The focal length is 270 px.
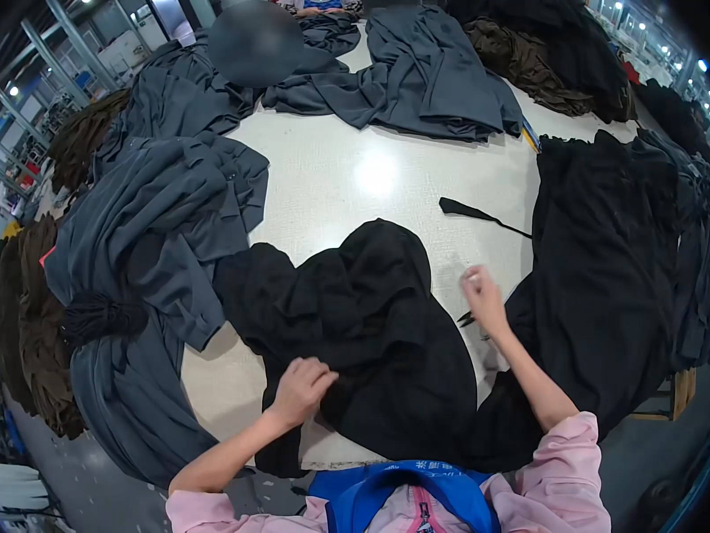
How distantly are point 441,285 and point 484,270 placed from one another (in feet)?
0.461

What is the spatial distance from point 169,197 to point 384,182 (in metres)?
0.486

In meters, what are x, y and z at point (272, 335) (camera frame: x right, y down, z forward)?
(-0.146, 0.122, 0.462)

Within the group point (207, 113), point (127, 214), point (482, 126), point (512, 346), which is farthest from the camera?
point (207, 113)

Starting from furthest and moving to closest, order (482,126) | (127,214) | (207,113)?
(207,113) → (482,126) → (127,214)

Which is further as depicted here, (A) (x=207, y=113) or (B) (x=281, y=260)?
(A) (x=207, y=113)

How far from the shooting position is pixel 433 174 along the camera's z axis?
2.082 ft

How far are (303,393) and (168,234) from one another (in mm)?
429

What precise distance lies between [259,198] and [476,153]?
0.591m

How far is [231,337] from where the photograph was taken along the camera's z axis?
1.675 ft

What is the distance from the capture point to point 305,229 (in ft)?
1.981

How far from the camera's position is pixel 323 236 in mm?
593

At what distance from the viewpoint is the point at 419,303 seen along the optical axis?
18.74 inches

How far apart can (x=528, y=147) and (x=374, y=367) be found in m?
0.756

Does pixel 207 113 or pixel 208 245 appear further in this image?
pixel 207 113

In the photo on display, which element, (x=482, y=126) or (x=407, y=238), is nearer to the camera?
(x=407, y=238)

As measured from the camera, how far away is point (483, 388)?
0.436 metres

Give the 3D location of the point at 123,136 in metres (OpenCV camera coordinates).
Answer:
(-0.991, -0.589, 0.767)

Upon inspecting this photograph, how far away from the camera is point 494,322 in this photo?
0.355 metres

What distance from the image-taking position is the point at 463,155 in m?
0.659

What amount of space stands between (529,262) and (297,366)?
530mm

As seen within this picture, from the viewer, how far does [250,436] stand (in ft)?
1.045

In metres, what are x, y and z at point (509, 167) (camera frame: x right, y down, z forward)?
(0.427, -0.275, 0.631)
